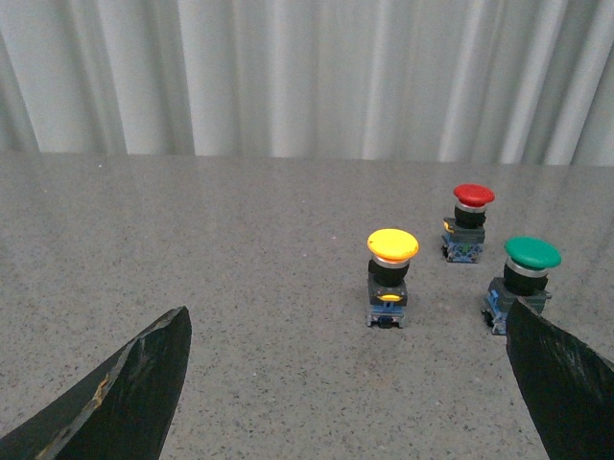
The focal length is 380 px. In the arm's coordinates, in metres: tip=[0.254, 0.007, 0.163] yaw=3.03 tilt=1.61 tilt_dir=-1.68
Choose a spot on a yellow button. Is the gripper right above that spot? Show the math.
Yellow button: pixel (392, 278)
Spot straight below the gripper: below the picture
Gap right in the picture ≈ 0.061 m
Gap up in the picture ≈ 0.165 m
Picture right, in the arm's axes = (cos(yaw), sin(yaw)) = (cos(3.03), sin(3.03)) = (-0.994, 0.111)
Picture up, in the arm's axes = (-sin(yaw), cos(yaw)) = (-0.111, -0.994)
Move = gap right * picture right + gap up * picture up = 0.061 * (-0.994, 0.111) + 0.165 * (-0.111, -0.994) = (-0.079, -0.157) m
New position = tip + move = (0.254, 0.007) + (-0.079, -0.157) = (0.175, -0.150) m
Distance to move = sqrt((-0.079)^2 + (-0.157)^2) = 0.176 m
Lined up (within 0.02 m)? 0.176 >= 0.02, so no
